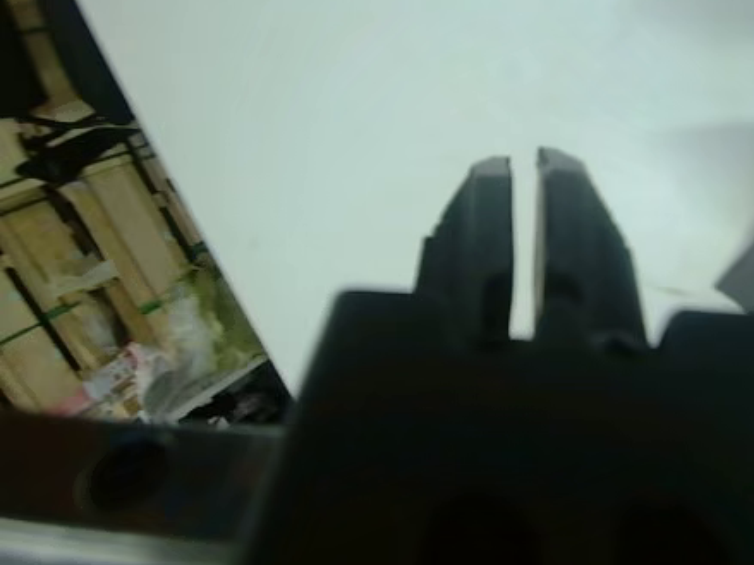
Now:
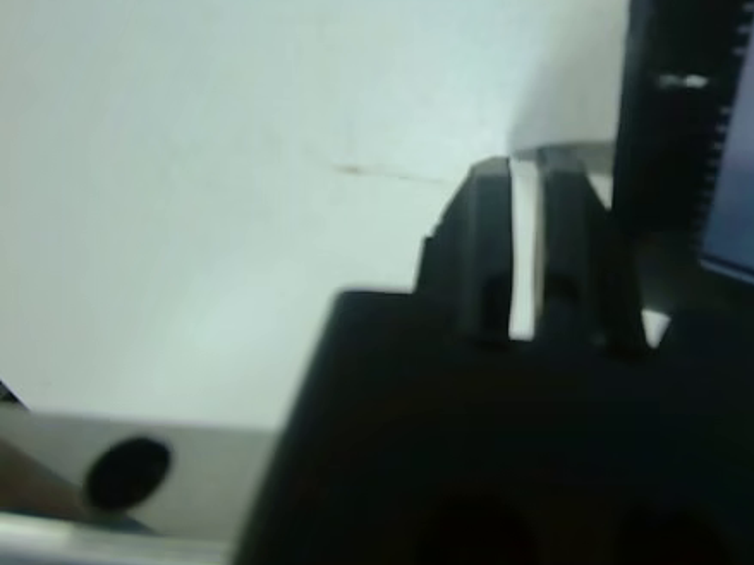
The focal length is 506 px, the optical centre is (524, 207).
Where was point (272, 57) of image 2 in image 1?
[622, 198]
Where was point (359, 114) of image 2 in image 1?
[692, 248]
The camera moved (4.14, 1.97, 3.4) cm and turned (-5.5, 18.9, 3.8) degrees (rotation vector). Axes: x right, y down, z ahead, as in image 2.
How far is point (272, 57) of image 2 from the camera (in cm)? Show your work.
Same point in image 1: (622, 198)
Lens distortion: small
Without the rotation = (622, 198) rotated by (5.5, -18.9, -3.8) degrees = (451, 148)
Disparity in x = 451 - 272 = 179 px
Pixels from centre = 451 - 524 = -73 px
Depth = (focal length · move right - pixels from centre · move ahead) / disparity = (506 · 4.14 - (-73) · 3.4) / 179 = (2094.84 - (-248.2)) / 179 = 2343.04 / 179 = 13.1 cm
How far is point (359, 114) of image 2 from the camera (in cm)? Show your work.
Same point in image 1: (692, 248)
Lens distortion: small
Without the rotation = (692, 248) rotated by (5.5, -18.9, -3.8) degrees = (520, 193)
Disparity in x = 520 - 359 = 161 px
Pixels from centre = 520 - 524 = -4 px
Depth = (focal length · move right - pixels from centre · move ahead) / disparity = (506 · 4.14 - (-4) · 3.4) / 161 = (2094.84 - (-13.6)) / 161 = 2108.44 / 161 = 13.1 cm
